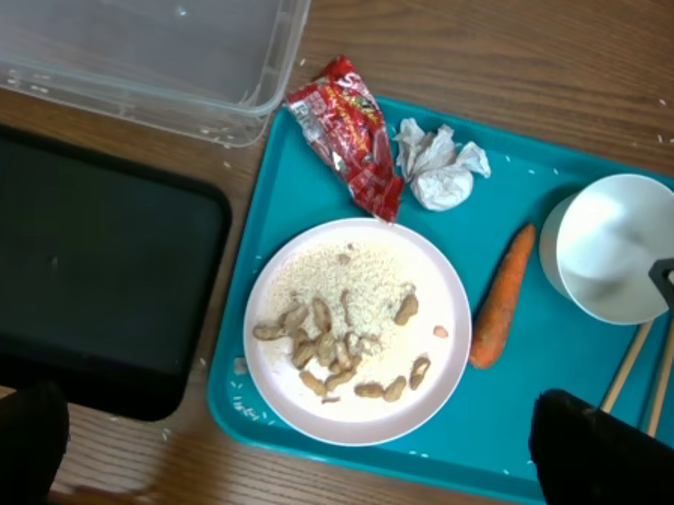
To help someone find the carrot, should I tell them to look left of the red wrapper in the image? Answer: No.
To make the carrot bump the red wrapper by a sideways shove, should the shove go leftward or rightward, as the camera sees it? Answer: Leftward.
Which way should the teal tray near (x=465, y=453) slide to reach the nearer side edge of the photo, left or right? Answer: Right.
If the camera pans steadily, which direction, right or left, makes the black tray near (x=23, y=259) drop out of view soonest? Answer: Right.
